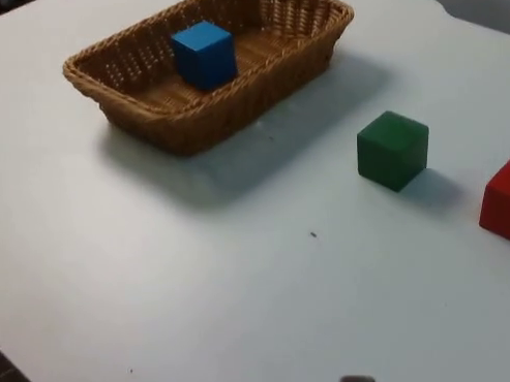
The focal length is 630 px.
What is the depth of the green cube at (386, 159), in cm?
58.6
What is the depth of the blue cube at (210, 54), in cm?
73.5
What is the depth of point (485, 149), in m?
0.645
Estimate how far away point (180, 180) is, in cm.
63.6
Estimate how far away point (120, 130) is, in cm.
69.9
